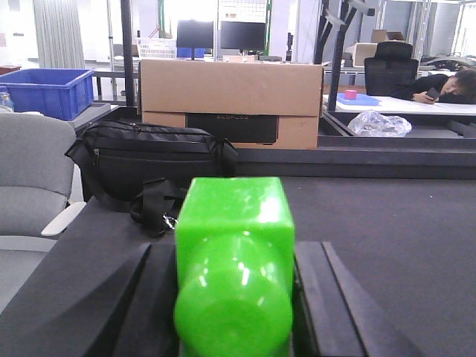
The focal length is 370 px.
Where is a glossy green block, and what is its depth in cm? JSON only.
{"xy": [233, 216], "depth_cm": 9.0}
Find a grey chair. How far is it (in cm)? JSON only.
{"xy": [29, 171], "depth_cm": 116.2}
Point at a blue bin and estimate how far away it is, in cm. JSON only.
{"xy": [44, 91], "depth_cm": 139.8}
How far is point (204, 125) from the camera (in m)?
0.923
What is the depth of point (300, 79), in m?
0.903
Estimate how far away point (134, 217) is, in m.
0.685
